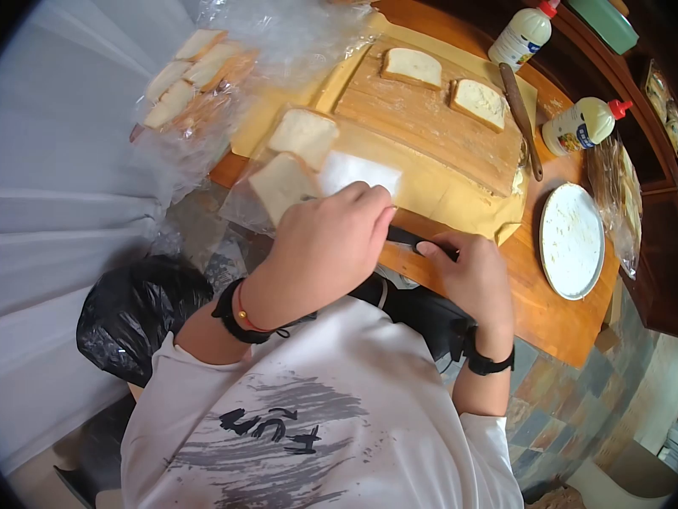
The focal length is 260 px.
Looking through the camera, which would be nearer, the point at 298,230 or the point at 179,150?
the point at 298,230

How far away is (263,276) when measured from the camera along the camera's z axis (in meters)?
0.231

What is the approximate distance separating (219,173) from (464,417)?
548 mm

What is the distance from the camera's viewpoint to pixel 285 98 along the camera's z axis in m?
0.379

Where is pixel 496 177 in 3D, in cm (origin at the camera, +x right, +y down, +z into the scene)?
(26.0, -12.9, 36.1)

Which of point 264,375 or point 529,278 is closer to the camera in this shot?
point 264,375

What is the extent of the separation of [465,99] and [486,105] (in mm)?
44

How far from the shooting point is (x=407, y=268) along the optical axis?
390 mm

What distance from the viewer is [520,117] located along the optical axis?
35.0cm

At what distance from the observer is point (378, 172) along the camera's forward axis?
38.0cm

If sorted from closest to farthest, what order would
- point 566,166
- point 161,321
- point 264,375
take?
point 264,375, point 566,166, point 161,321

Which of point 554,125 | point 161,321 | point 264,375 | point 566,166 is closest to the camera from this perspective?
point 264,375

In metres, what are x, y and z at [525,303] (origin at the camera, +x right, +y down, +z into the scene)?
(0.341, 0.087, 0.380)

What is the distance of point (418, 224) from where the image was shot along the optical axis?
0.380 m

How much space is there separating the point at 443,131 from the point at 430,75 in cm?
10.9

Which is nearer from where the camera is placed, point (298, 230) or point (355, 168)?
point (298, 230)

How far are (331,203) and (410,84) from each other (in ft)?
1.018

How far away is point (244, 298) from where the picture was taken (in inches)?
9.31

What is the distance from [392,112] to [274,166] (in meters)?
0.204

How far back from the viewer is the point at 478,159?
364mm

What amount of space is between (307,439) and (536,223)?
0.492m

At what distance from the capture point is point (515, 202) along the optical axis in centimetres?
38.2

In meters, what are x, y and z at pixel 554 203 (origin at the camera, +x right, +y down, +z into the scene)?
(0.410, -0.102, 0.365)
